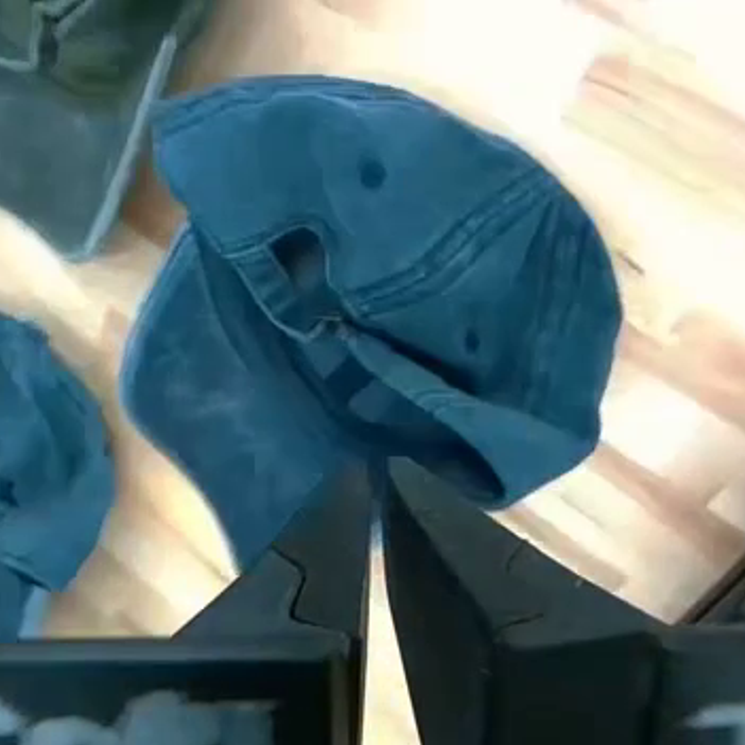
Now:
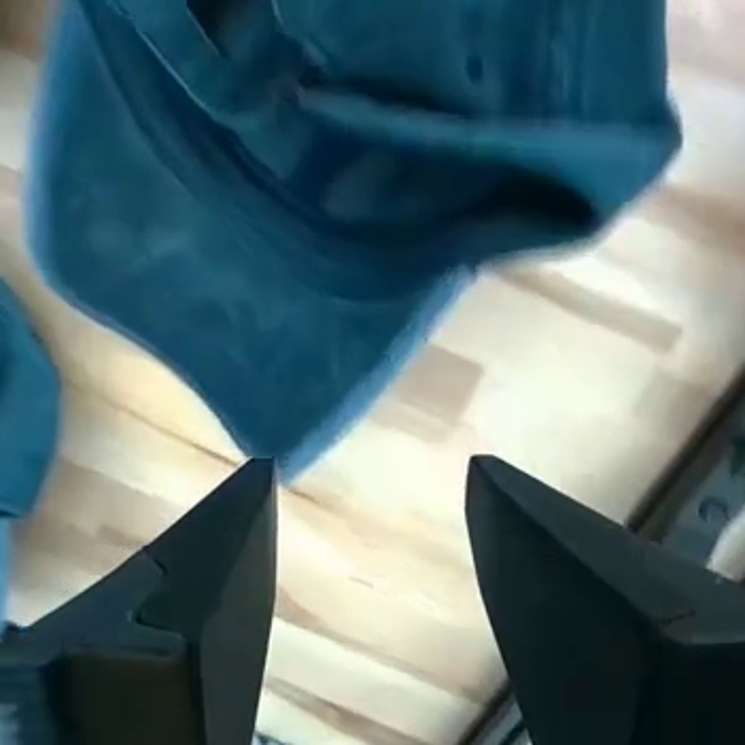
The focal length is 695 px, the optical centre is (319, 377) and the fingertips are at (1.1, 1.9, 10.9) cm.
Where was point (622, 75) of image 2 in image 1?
[574, 377]
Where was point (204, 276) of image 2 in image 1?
[245, 436]
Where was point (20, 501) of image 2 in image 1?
[58, 580]
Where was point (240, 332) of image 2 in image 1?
[261, 484]
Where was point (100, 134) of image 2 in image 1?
[190, 319]
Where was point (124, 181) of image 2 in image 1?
[201, 353]
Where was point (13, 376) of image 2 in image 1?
[82, 471]
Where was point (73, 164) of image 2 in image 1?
[164, 335]
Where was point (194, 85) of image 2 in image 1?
[265, 302]
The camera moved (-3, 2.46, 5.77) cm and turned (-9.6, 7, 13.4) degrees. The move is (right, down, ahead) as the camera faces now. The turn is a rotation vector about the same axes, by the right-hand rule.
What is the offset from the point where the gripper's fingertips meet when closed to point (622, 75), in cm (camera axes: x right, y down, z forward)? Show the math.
Same point in image 1: (574, 377)
Lens distortion: small
With the camera's turn undone = (574, 377) rotated by (9.6, -7, -13.4) degrees = (466, 214)
Disparity in x = 466 - 622 = -156 px
Pixels from centre = 466 - 319 = 147 px
Depth = (focal length * move right - pixels from centre * move ahead) / disparity = (695 * (-3) - 147 * 5.77) / (-156) = (-2085 - 848.19) / (-156) = -2933.19 / (-156) = 18.8 cm
Right of the camera ≈ 8.3 cm
Down from the camera ≈ -8.3 cm
Offset = (right, down, depth) - fingertips = (8.3, -8.3, 18.8) - (1.1, 1.9, 10.9) = (7.2, -10.2, 7.9) cm
If I closed now, would that point be between the fingertips? no
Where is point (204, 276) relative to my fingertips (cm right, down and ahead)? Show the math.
Same point in image 1: (245, 436)
Lens distortion: small
With the camera's turn undone = (245, 436) rotated by (9.6, -7, -13.4) degrees = (161, 346)
Disparity in y = 346 - 276 = 70 px
Pixels from centre = 346 - 377 = -31 px
Depth = (focal length * move down - pixels from centre * move ahead) / disparity = (695 * 2.46 - (-31) * 5.77) / 70 = (1709.7 - (-178.87)) / 70 = 1888.57 / 70 = 27.0 cm
Right of the camera = (x - centre x) * depth / focal length = (204 - 319) * 27.0 / 695 = -4.5 cm
Down from the camera = (y - centre y) * depth / focal length = (276 - 377) * 27.0 / 695 = -3.9 cm
Offset = (right, down, depth) - fingertips = (-4.5, -3.9, 27.0) - (1.1, 1.9, 10.9) = (-5.6, -5.8, 16.1) cm
If I closed now, would that point be between the fingertips? no
